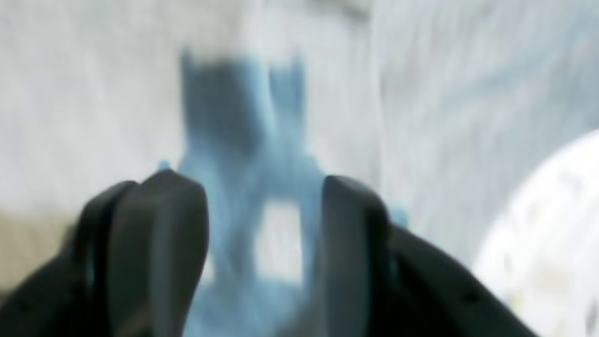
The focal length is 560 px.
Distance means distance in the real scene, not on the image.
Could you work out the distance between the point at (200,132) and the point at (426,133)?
2.9 inches.
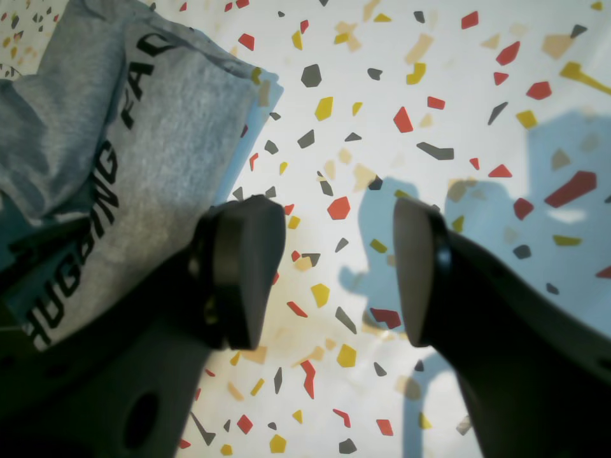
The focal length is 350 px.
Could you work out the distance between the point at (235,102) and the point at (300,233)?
3.7 inches.
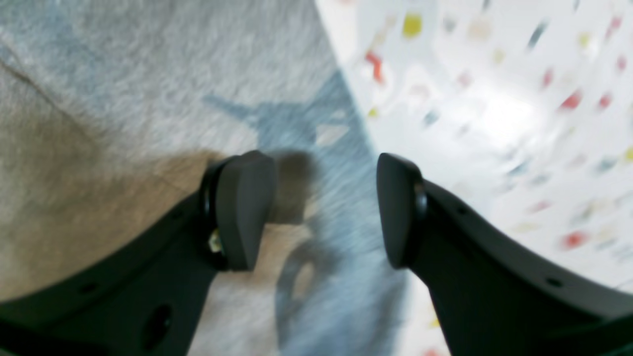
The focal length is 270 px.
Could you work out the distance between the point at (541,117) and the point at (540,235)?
2.8 inches.
